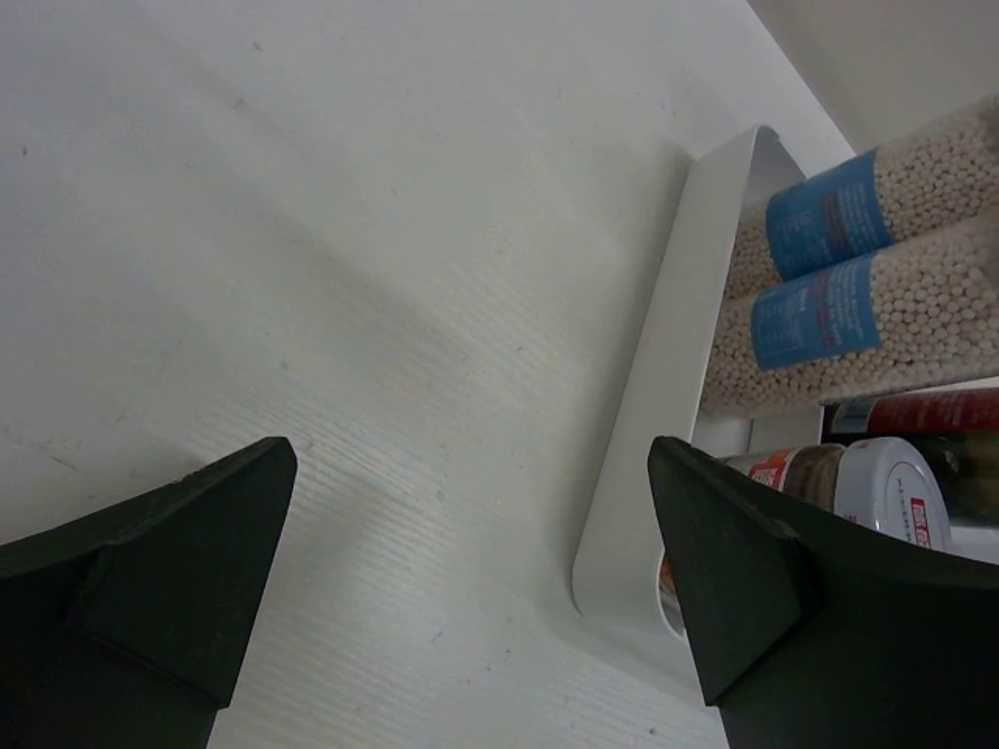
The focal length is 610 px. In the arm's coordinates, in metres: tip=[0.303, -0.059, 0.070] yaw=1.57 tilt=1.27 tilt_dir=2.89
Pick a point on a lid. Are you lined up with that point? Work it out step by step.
Lid: at (885, 484)
Going straight down, the gripper lands at: (361, 479)
Error right in the image ≈ 0.134 m
Error up in the image ≈ -0.003 m
Image right, in the arm's axes = (cos(yaw), sin(yaw)) = (cos(1.57), sin(1.57)) = (0.001, 1.000)
Image up, in the arm's axes = (-sin(yaw), cos(yaw)) = (-1.000, 0.001)
Move = error right * image right + error up * image up = 0.134 * (0.001, 1.000) + (-0.003) * (-1.000, 0.001) = (0.003, 0.134) m
New position = tip + move = (0.303, -0.059) + (0.003, 0.134) = (0.306, 0.075) m
Distance to move = sqrt(0.003^2 + 0.134^2) = 0.134 m
Lined up (within 0.02 m)? 0.134 >= 0.02, so no
